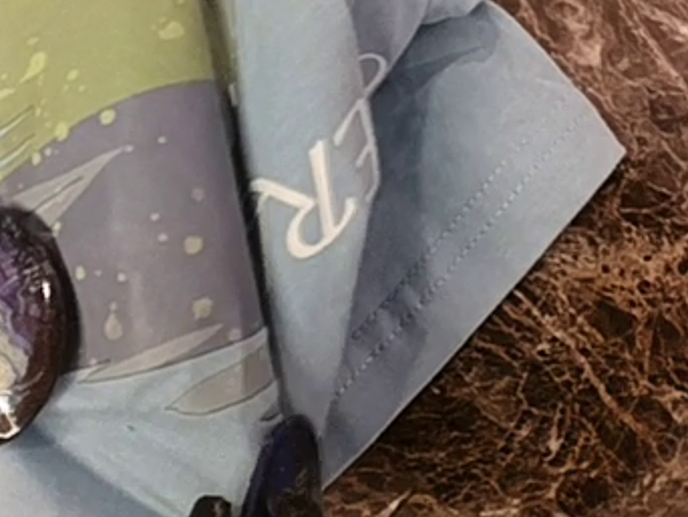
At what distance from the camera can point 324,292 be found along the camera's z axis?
11.2 cm

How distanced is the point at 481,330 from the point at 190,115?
0.095 metres

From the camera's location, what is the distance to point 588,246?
16.9 cm

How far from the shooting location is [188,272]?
0.101 meters

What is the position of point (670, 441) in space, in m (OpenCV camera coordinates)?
(0.087, 0.050, 0.166)

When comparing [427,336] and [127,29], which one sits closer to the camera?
[127,29]

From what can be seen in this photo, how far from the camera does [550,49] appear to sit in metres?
0.172

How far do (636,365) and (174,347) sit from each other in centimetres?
12.3

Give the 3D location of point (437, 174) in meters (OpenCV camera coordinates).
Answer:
(0.022, -0.020, 0.162)

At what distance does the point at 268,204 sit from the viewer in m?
0.110

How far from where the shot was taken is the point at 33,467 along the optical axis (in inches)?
3.91

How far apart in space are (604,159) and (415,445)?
0.270 feet

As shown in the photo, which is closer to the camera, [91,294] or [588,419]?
[91,294]

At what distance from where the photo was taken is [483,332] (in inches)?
6.59

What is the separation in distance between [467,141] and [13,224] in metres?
0.104

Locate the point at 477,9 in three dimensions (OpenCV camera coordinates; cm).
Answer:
(3.4, -6.1, 16.1)

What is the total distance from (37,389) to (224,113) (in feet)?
0.177

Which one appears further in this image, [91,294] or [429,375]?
[429,375]

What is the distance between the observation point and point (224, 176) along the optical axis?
0.107 m

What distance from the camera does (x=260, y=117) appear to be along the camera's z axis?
11.0 cm

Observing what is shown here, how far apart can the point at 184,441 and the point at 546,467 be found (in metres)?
0.104
